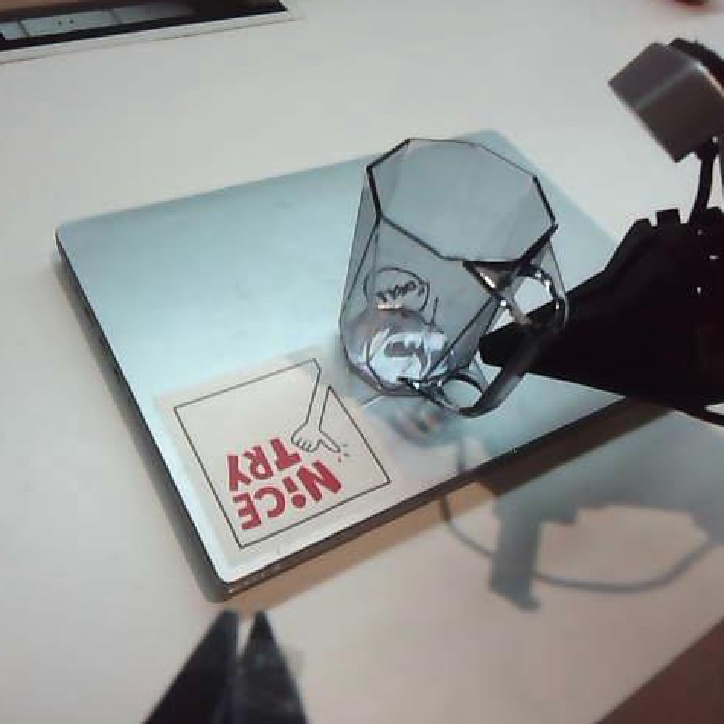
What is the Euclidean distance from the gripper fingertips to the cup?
0.250m
